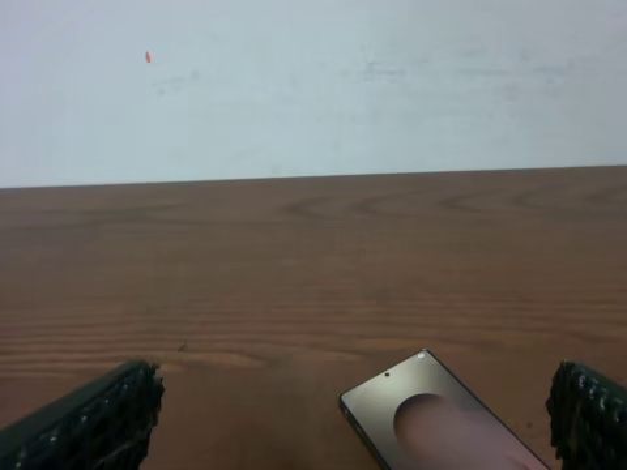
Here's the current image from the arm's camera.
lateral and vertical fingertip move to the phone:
1.7 inches right and 5.7 inches down.
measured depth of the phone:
10.2 inches.
